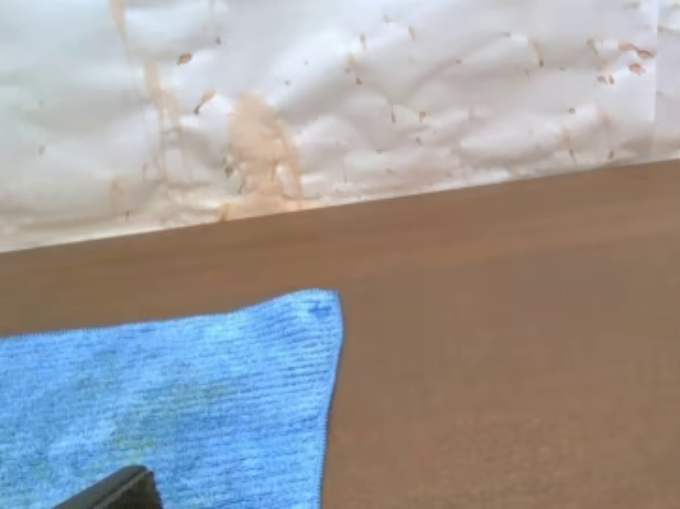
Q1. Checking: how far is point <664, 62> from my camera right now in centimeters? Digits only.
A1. 55.2

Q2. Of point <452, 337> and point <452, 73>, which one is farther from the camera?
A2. point <452, 73>

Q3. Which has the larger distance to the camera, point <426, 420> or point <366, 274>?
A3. point <366, 274>

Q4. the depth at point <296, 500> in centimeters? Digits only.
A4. 30.6

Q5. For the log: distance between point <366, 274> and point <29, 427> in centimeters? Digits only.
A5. 25.2

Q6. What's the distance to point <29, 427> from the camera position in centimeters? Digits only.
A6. 40.4

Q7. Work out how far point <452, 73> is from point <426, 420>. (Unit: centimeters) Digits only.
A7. 35.6

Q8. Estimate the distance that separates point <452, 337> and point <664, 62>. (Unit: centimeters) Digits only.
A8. 37.0

